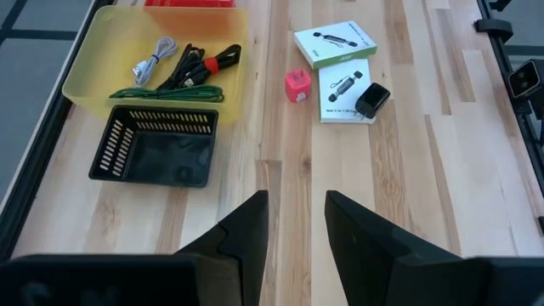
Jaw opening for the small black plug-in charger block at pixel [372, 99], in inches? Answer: 1.3
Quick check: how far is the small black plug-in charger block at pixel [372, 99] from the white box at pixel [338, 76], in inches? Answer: 3.2
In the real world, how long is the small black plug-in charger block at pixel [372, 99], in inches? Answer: 1.9
